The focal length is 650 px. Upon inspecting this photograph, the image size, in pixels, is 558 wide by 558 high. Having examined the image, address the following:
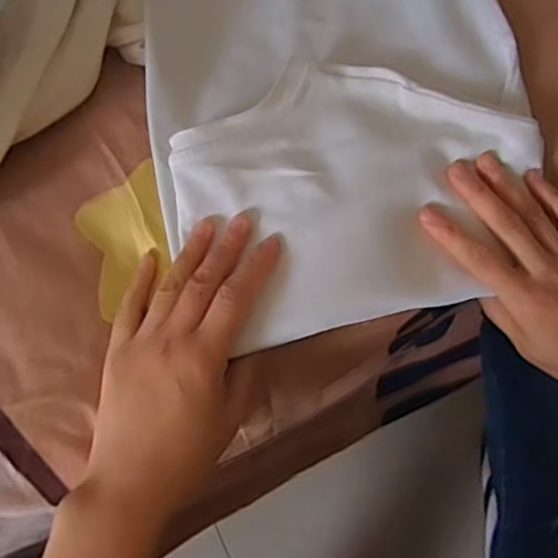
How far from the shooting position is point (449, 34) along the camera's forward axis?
1.486 feet

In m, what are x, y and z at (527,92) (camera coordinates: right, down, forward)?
(0.175, -0.131, 0.440)

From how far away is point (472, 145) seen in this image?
42.8 cm

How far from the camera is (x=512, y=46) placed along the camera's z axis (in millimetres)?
437

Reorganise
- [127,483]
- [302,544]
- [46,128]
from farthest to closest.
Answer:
[302,544] → [46,128] → [127,483]

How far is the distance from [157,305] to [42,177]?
131 millimetres

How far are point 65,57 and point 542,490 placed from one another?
0.45 m

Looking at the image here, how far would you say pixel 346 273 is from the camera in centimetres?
40.4

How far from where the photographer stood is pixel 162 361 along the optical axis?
1.232ft

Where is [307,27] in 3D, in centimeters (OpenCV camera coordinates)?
(2.2, -19.1, 47.4)

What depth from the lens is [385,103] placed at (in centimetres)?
43.3

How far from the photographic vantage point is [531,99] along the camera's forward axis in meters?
0.44

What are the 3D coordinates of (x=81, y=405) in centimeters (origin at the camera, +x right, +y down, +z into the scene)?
(-11.7, 7.4, 39.6)

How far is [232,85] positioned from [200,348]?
0.650 feet

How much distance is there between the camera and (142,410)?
36.9 cm

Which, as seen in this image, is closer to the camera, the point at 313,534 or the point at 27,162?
the point at 27,162

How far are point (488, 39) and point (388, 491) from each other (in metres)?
0.55

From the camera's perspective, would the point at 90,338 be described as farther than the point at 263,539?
No

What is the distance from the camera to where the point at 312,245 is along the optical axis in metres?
0.40

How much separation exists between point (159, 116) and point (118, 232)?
8.6 centimetres

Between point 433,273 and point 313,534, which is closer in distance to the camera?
point 433,273

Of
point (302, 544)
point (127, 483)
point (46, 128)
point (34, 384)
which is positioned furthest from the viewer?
point (302, 544)

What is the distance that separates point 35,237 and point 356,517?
0.54m
